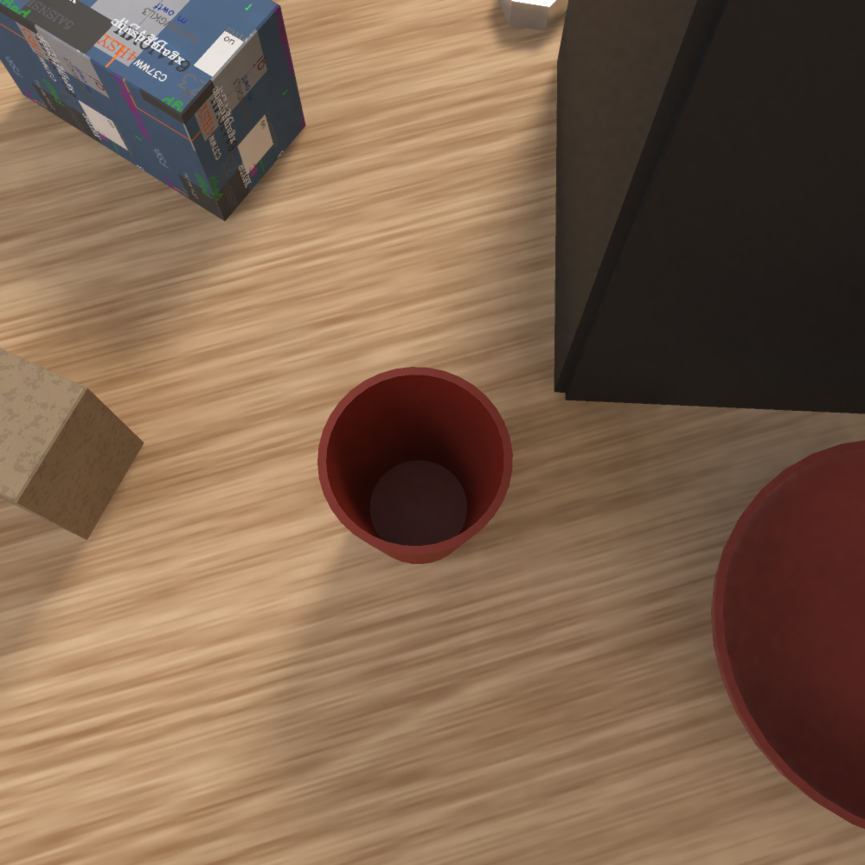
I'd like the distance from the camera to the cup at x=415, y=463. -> 15.5 in
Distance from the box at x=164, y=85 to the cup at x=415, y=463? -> 7.1 in
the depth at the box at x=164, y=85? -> 14.2 in
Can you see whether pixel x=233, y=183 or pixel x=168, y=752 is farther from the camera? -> Pixel x=233, y=183
